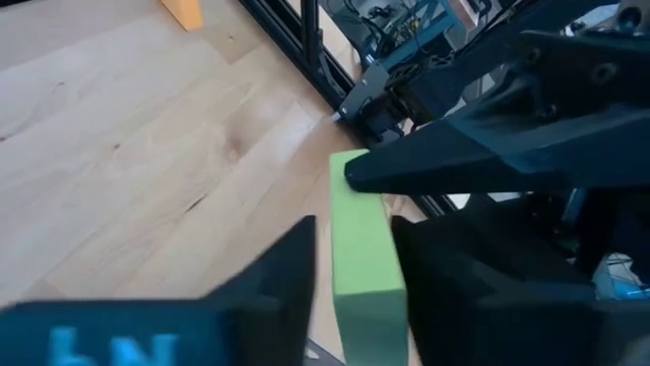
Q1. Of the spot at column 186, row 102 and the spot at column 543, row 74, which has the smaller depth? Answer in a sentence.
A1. Pretty sure it's the spot at column 543, row 74.

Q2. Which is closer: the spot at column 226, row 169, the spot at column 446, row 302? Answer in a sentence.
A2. The spot at column 446, row 302 sits closer.

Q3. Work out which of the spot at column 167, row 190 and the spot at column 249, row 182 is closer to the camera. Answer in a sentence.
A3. The nearer one is the spot at column 167, row 190.

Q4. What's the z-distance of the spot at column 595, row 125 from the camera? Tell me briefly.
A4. Roughly 8.1 cm from the viewpoint.

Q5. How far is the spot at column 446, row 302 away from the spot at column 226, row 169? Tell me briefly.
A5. Somewhere around 33.7 cm.

